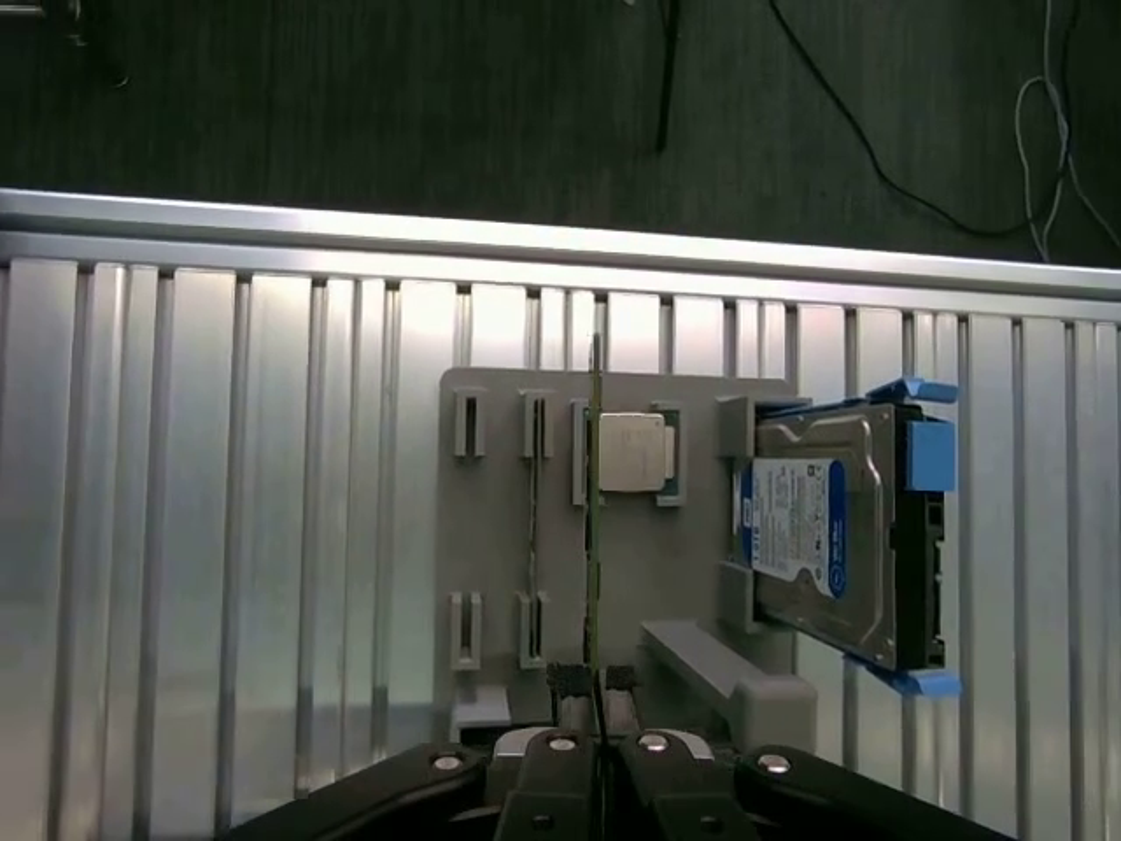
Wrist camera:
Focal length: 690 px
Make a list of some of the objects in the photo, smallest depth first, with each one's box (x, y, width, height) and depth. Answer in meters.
- silver CPU chip: [599, 413, 75, 79]; 0.381 m
- white cable: [1014, 0, 107, 263]; 1.450 m

